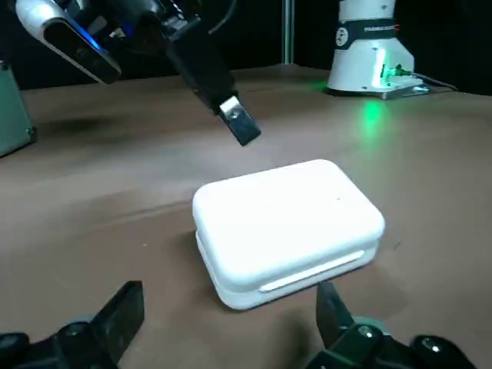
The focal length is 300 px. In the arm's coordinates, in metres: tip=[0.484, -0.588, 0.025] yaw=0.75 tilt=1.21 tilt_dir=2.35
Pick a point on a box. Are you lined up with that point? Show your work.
Box: at (282, 230)
Going straight down, the gripper lands at: (231, 285)
Error right in the picture ≈ 0.028 m
Error up in the picture ≈ 0.023 m
Picture right, in the arm's axes = (cos(yaw), sin(yaw)) = (cos(0.75), sin(0.75)) = (0.732, 0.682)
Picture up, in the arm's axes = (-sin(yaw), cos(yaw)) = (-0.682, 0.732)
Move = error right × picture right + error up × picture up = 0.028 × (0.732, 0.682) + 0.023 × (-0.682, 0.732) = (0.005, 0.036) m
Target = tip + move = (0.484, -0.588) + (0.005, 0.036) = (0.489, -0.552) m
Distance to move = √(0.005² + 0.036²) = 0.036 m
Lined up (within 0.02 m)? 0.036 ≥ 0.02, so no
